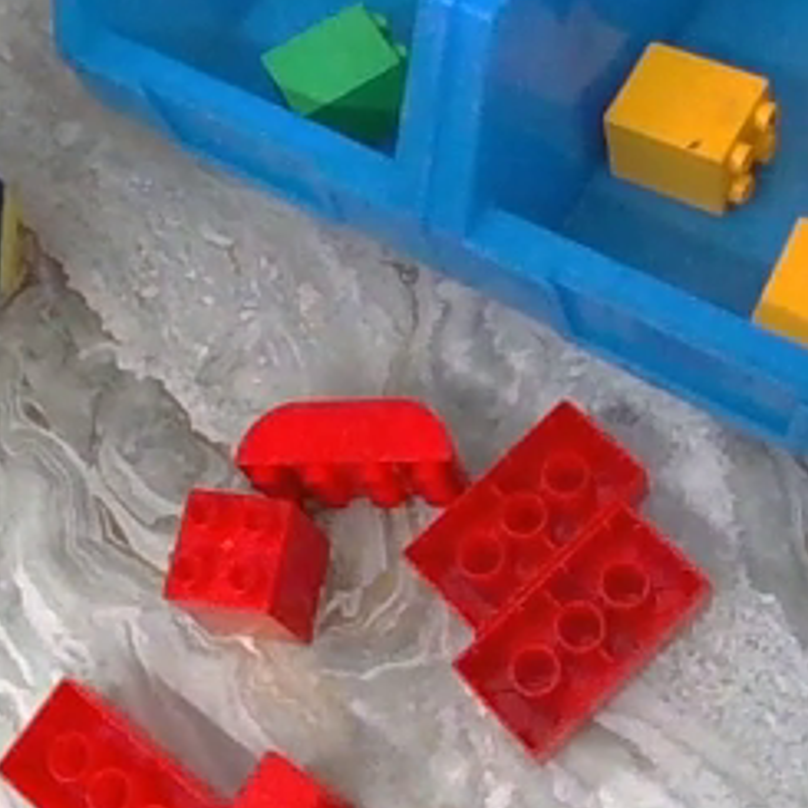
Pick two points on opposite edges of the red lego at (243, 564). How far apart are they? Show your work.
True size: about 4.3 cm
Edge pixels: (176, 549), (321, 582)
Size in the image = sqrt((321 - 176)^2 + (582 - 549)^2) = 149 px
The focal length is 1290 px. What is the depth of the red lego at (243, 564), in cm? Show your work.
Distance = focal length * true size / size in the image = 1290 * 4.3 / 149 = 37.2 cm
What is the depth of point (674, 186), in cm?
39.8
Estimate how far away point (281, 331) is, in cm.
42.3
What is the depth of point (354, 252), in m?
0.430
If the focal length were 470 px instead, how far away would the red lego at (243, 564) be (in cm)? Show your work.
Distance = focal length * true size / size in the image = 470 * 4.3 / 149 = 13.6 cm
